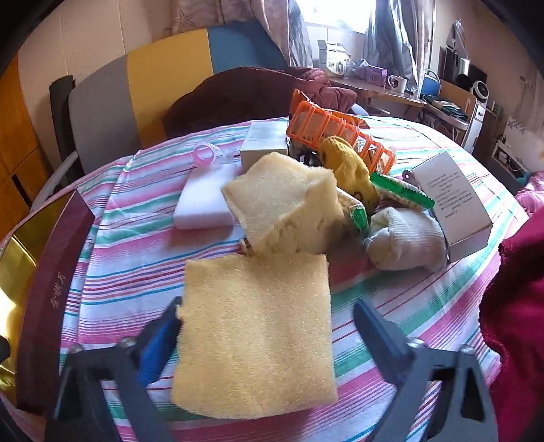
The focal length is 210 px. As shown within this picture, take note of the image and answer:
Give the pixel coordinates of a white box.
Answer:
(452, 201)

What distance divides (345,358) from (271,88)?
0.58m

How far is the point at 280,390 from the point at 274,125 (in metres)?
0.28

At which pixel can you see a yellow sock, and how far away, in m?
(350, 167), 0.175 m

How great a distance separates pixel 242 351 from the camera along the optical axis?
0.08m

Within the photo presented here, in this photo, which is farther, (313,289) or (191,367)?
(313,289)

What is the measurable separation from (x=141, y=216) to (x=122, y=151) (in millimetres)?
827

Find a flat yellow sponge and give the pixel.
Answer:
[255,333]

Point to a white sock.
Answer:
(405,238)

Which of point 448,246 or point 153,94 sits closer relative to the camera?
point 448,246

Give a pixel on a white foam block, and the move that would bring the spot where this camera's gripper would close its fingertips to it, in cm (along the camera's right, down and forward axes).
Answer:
(207, 201), offset (-6.3, -7.2, 6.6)

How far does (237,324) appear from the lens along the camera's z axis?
89 mm

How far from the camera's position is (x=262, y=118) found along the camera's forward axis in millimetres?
512

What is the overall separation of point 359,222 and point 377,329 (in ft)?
0.27

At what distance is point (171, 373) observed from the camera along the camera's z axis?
108 mm

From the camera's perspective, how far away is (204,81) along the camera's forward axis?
21.68 inches

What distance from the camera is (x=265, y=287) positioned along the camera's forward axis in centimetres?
10.3

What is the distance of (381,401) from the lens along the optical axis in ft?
0.30

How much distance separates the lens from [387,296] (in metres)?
0.14

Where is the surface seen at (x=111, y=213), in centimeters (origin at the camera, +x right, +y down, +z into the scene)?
(-21.1, -3.3, 21.6)

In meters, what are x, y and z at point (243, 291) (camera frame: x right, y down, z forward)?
(-0.013, 0.026, 0.101)

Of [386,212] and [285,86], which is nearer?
[386,212]

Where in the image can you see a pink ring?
[204,153]
